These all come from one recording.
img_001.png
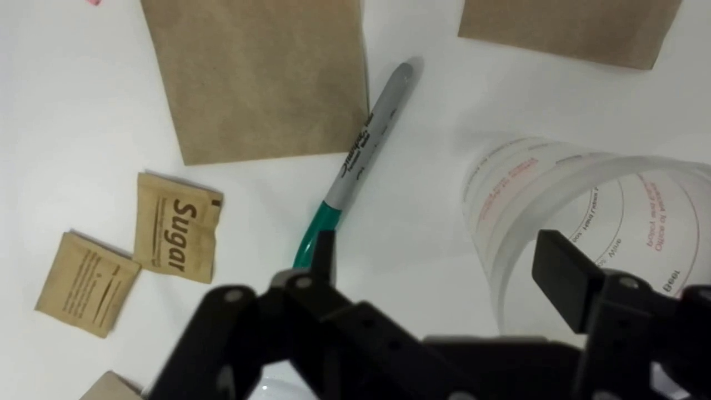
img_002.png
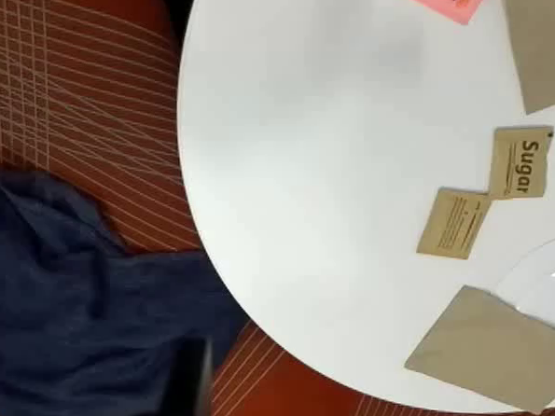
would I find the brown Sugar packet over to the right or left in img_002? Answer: right
